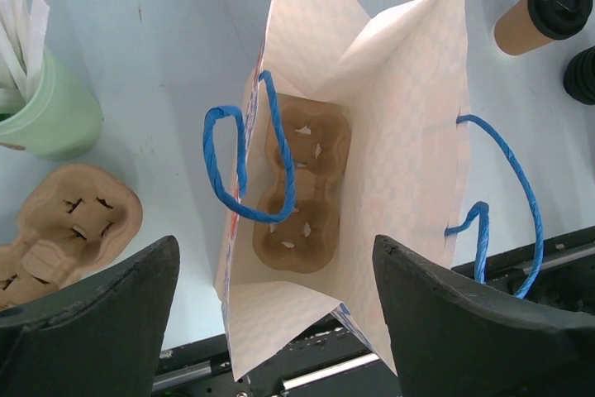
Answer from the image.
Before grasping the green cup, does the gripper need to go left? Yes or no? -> yes
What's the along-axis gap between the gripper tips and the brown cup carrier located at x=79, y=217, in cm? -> 16.4
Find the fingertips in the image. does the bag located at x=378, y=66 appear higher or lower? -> higher
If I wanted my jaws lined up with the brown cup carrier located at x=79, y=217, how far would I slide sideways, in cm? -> 23.0 left
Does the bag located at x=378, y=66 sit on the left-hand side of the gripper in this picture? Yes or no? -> no
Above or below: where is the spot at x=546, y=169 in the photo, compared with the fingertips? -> above
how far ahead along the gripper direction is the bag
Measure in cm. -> 24.8
